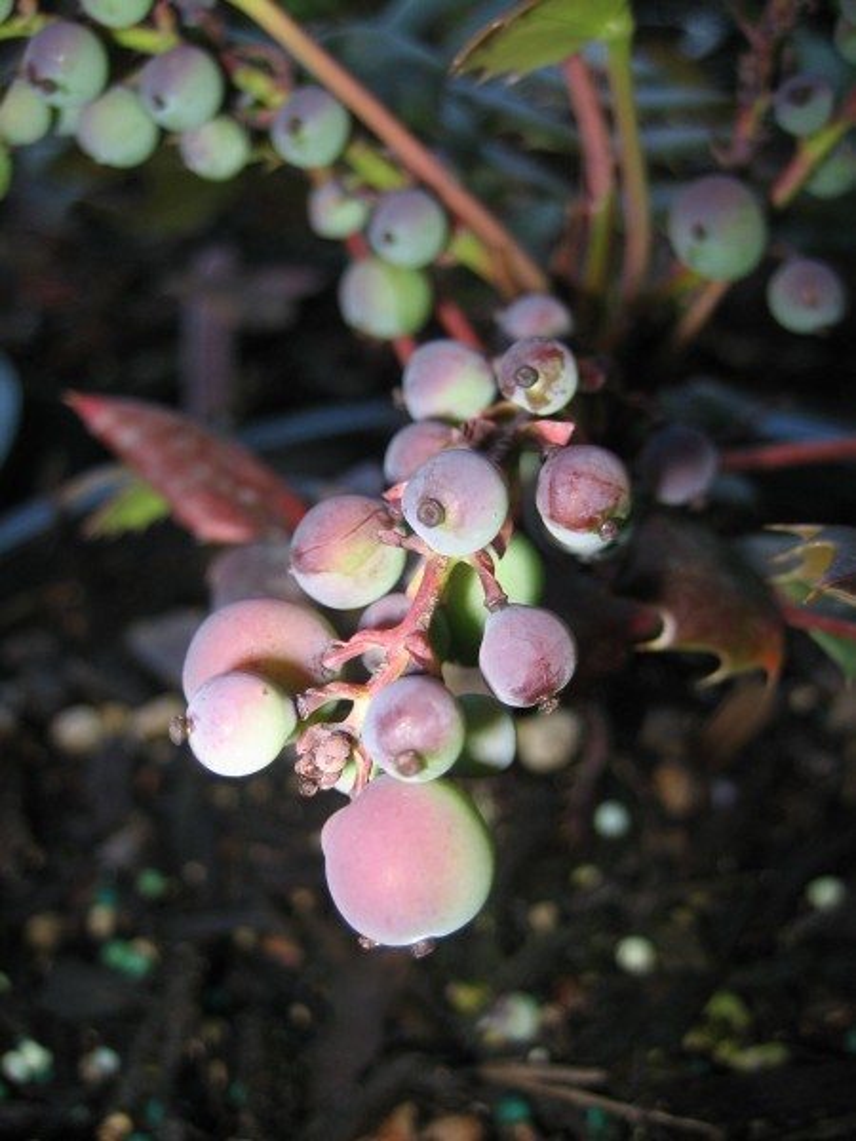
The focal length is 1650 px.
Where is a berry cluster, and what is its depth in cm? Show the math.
Position in the image: (417, 626)
Edges: (337, 906), (543, 301)
Apparent size = sqrt((543 - 337)**2 + (906 - 301)**2) = 639 px
Real size ~ 5.1 cm
Depth = focal length * real size / apparent size = 1650 * 5.1 / 639 = 13.2 cm
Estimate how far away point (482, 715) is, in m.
0.136
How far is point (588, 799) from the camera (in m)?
0.215
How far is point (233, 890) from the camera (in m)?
0.211
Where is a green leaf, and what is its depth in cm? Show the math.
Position in the image: (128, 510)
Edges: (86, 531), (160, 495)
Apparent size = sqrt((160 - 86)**2 + (531 - 495)**2) = 82 px
Real size ~ 1.1 cm
Depth = focal length * real size / apparent size = 1650 * 1.1 / 82 = 22.1 cm
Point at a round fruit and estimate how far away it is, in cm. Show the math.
Position in the image: (408, 860)
Edges: (326, 868), (491, 852)
Apparent size = sqrt((491 - 326)**2 + (868 - 852)**2) = 166 px
Real size ~ 1.3 cm
Depth = focal length * real size / apparent size = 1650 * 1.3 / 166 = 12.9 cm
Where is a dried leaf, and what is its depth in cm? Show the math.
Position in the image: (193, 470)
Edges: (69, 394), (291, 529)
Apparent size = sqrt((291 - 69)**2 + (529 - 394)**2) = 260 px
Real size ~ 2.8 cm
Depth = focal length * real size / apparent size = 1650 * 2.8 / 260 = 17.8 cm
